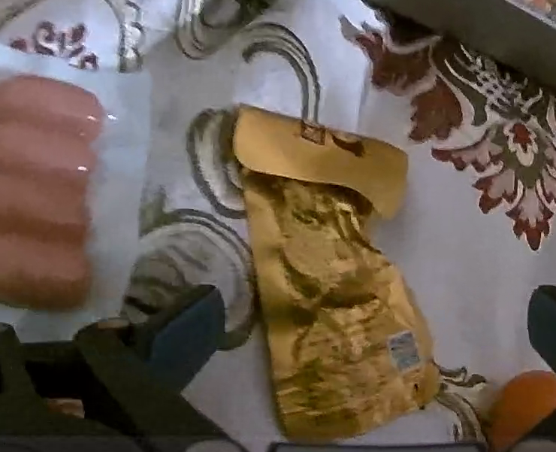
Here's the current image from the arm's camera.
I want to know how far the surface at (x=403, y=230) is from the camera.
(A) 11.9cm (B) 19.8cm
(B)

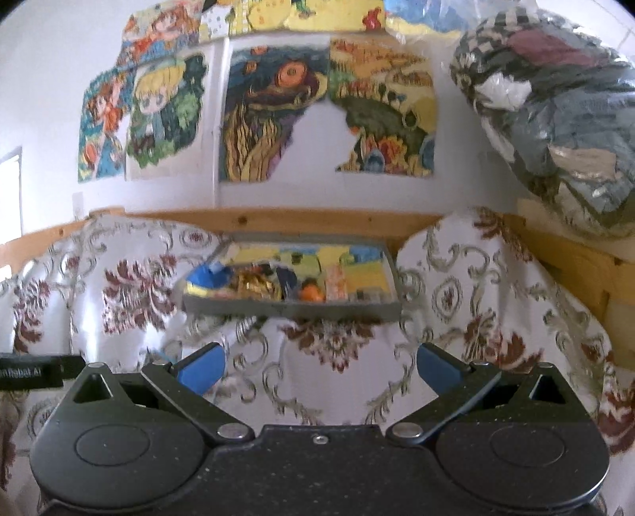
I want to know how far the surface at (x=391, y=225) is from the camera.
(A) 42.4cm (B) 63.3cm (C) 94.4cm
(B)

